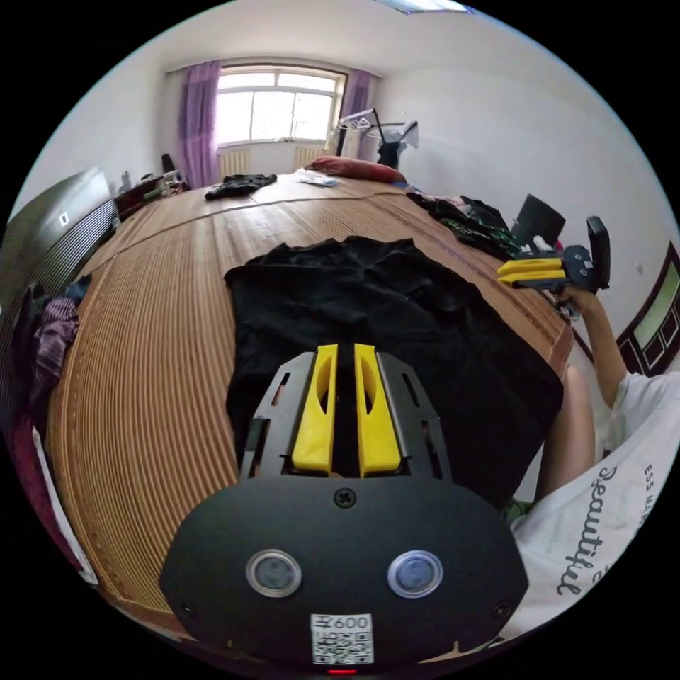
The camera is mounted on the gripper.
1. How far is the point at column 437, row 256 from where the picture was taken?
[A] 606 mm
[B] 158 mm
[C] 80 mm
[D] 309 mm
[A] 606 mm
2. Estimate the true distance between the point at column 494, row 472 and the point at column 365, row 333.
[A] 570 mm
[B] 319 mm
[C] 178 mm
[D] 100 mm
[B] 319 mm
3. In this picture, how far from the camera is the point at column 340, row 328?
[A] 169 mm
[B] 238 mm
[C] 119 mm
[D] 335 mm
[D] 335 mm
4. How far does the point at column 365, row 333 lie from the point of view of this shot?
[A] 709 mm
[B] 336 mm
[B] 336 mm
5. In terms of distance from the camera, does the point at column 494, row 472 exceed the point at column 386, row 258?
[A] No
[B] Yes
[A] No
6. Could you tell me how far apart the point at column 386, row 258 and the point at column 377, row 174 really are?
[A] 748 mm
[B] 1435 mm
[B] 1435 mm
